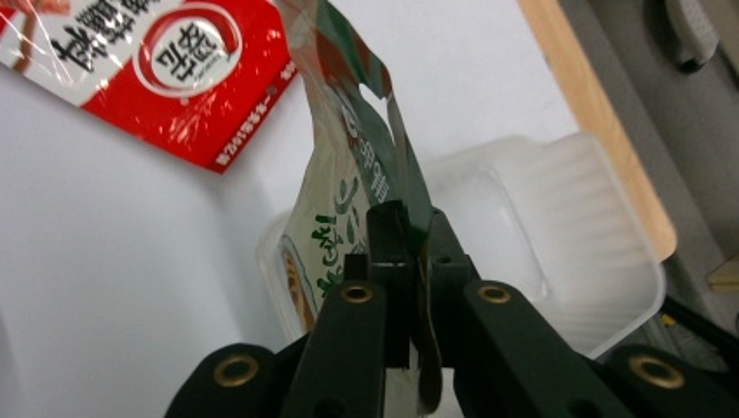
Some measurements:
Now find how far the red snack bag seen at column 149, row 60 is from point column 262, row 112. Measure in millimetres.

86 mm.

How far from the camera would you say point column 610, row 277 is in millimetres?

279 mm.

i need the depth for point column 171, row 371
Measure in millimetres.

224 mm.

